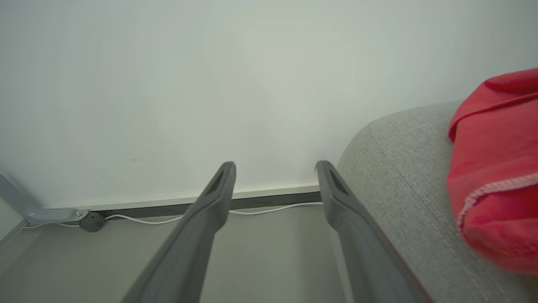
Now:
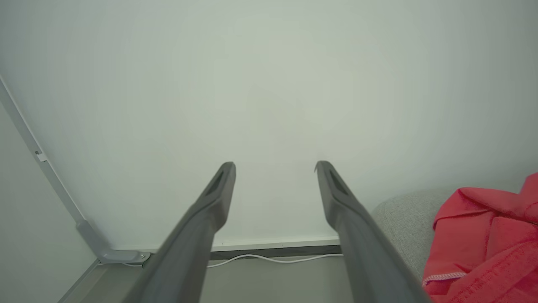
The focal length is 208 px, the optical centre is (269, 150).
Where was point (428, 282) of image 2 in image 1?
[477, 198]
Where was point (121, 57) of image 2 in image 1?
out of view
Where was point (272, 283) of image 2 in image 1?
[232, 237]
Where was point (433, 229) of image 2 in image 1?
[451, 136]
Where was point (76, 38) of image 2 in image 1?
out of view
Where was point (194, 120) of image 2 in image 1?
[110, 21]
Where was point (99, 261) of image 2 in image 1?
[27, 222]
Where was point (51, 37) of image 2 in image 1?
out of view
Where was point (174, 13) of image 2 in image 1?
out of view
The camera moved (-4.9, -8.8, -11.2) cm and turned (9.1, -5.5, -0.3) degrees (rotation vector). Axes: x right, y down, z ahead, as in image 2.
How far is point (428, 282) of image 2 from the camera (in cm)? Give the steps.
Same point in image 1: (477, 198)
Lens distortion: too large to triangulate
Depth ≈ 18.8 cm
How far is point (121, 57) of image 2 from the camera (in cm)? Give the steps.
Same point in image 1: out of view, so can't triangulate
Depth ≈ 45.0 cm
